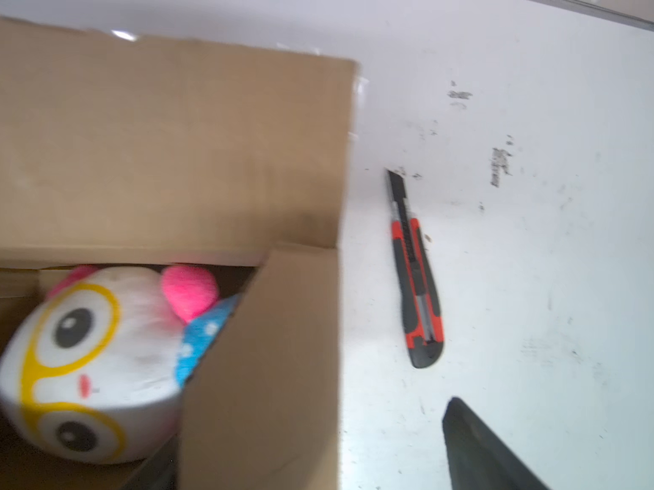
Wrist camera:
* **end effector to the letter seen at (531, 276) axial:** not in this picture
